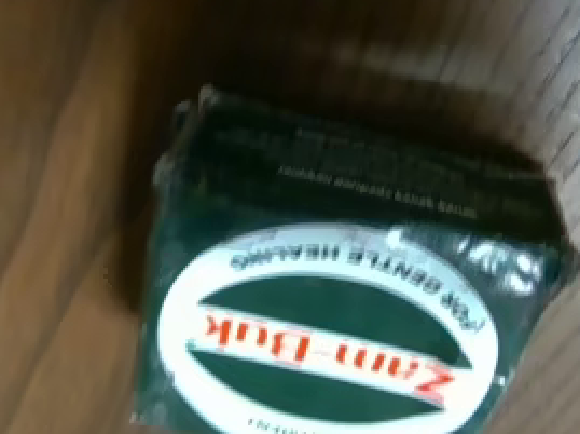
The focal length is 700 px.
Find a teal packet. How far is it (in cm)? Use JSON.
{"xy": [361, 253], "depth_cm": 10.4}
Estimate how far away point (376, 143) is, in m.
0.12
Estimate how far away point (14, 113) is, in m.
0.13
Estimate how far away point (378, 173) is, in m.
0.11
